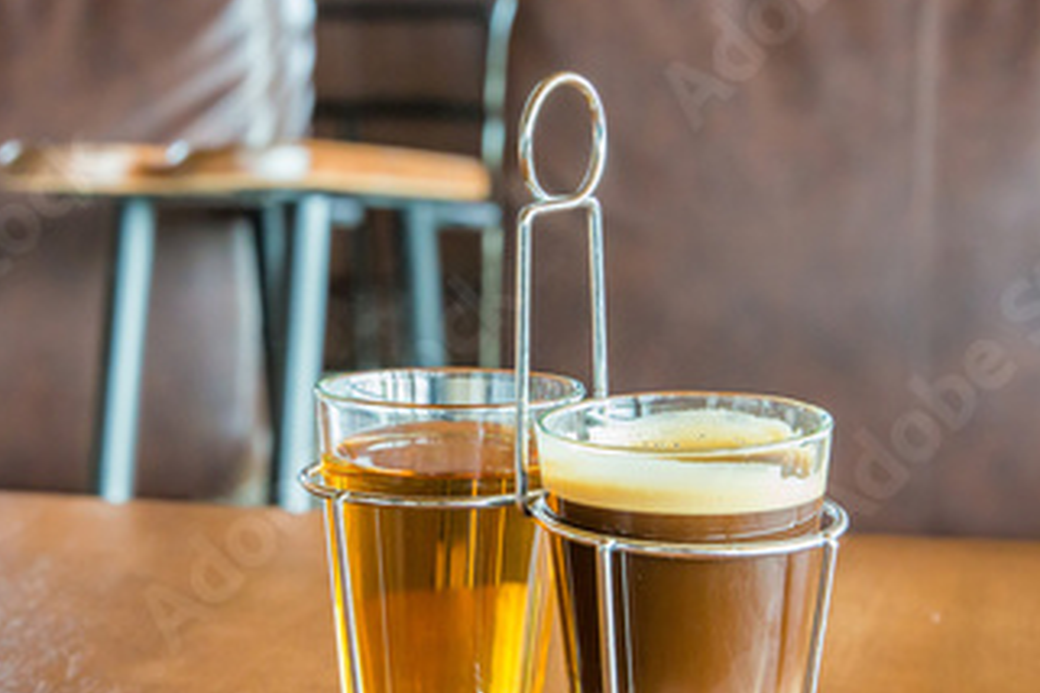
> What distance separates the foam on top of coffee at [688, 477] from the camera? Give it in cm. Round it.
58 centimeters
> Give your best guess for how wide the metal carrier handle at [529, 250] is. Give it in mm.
20 millimeters
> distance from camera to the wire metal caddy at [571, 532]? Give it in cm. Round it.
59 centimeters
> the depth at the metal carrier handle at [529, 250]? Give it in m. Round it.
0.60 meters
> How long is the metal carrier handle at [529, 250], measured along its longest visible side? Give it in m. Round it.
0.10 meters
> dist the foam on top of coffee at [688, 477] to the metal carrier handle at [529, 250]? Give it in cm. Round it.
6 centimeters
